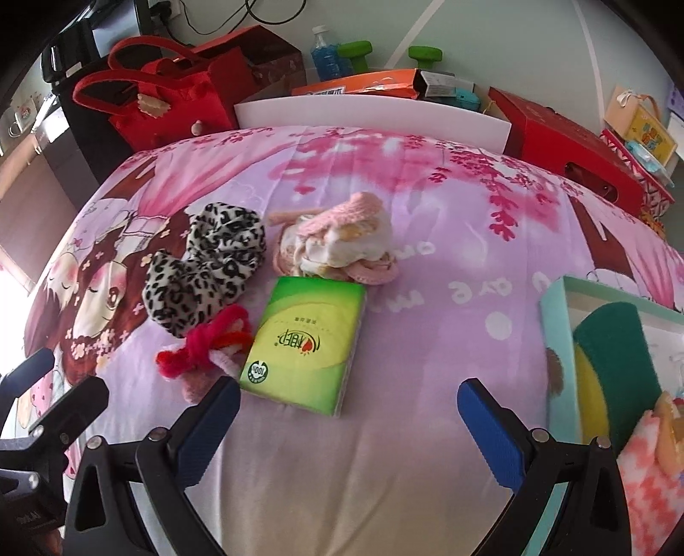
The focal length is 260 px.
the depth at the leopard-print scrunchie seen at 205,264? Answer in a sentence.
Seen from the camera, the leopard-print scrunchie seen at 205,264 lies at a depth of 132 mm.
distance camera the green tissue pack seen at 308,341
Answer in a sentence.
The green tissue pack seen at 308,341 is at a depth of 115 mm.
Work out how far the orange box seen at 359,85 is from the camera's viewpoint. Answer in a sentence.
The orange box seen at 359,85 is at a depth of 275 mm.
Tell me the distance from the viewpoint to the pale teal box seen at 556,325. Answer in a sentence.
From where the picture was taken, the pale teal box seen at 556,325 is about 116 mm away.
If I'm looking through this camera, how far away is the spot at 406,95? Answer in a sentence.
From where the picture was taken, the spot at 406,95 is about 252 mm away.
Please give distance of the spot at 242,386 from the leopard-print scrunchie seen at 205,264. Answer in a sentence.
From the spot at 242,386 to the leopard-print scrunchie seen at 205,264 it is 71 mm.
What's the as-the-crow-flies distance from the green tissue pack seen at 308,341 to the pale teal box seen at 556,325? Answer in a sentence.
The direct distance between the green tissue pack seen at 308,341 and the pale teal box seen at 556,325 works out to 139 mm.
